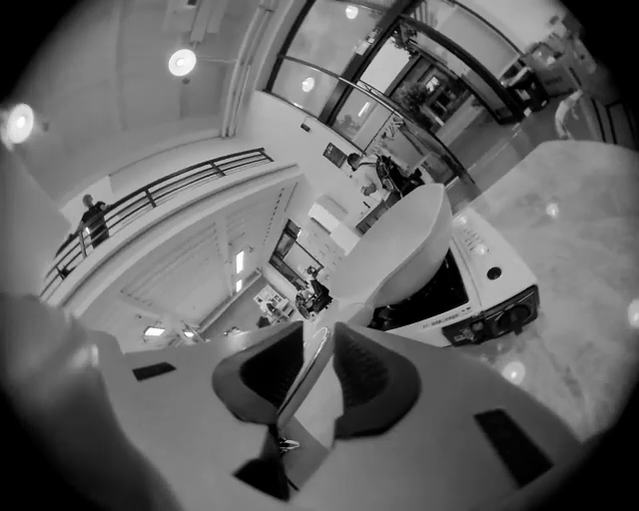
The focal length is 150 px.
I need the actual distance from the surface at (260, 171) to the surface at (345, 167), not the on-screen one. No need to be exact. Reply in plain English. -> Roughly 5ft.
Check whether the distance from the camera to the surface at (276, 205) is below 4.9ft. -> Nope
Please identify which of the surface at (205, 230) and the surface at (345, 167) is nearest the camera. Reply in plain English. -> The nearer one is the surface at (205, 230).
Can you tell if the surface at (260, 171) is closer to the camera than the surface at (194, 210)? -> Nope
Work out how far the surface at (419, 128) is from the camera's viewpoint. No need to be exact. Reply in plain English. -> I'd estimate 5ft.
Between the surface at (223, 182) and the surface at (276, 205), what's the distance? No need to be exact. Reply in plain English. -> 6ft or so.
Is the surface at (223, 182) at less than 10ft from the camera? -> Yep
